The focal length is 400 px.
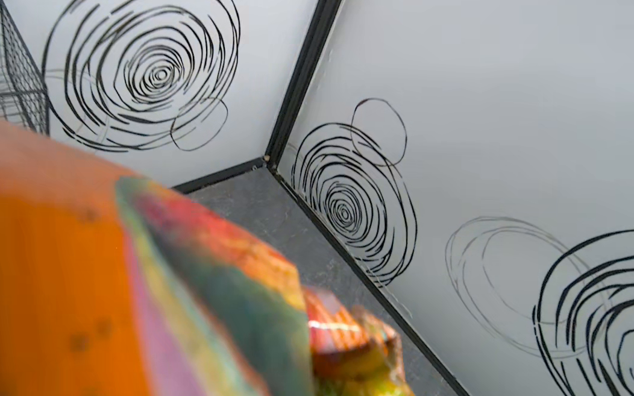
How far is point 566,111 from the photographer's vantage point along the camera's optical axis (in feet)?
1.819

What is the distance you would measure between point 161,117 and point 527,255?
23.28 inches

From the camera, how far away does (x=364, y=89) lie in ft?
2.447

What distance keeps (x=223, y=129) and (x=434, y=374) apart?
0.539 m

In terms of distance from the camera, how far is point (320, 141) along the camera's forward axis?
0.859 meters

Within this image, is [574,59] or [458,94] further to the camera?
[458,94]

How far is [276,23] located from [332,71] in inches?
5.91

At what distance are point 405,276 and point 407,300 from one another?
4.6cm

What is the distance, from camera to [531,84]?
0.569 metres

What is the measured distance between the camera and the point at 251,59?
2.321 feet

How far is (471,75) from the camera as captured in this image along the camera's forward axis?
24.13 inches

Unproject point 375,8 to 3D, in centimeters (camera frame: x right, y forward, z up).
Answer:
(9.5, 68.2, 30.3)

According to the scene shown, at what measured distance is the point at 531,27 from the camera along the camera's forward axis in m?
0.547

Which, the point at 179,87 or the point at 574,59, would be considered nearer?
the point at 574,59

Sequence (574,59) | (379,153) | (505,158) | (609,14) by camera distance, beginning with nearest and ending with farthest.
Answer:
(609,14) → (574,59) → (505,158) → (379,153)

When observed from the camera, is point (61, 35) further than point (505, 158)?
No

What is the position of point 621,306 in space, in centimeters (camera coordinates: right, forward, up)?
(36.2, 59.0, -11.6)

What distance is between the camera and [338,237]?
906mm

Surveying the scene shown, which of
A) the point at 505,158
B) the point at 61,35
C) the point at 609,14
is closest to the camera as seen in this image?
the point at 61,35

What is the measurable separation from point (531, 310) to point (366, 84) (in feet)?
1.333

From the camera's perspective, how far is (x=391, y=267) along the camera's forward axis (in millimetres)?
829

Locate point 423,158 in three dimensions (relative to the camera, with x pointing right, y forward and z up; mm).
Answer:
(169, 708, 65)

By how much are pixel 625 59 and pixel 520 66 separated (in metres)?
0.103
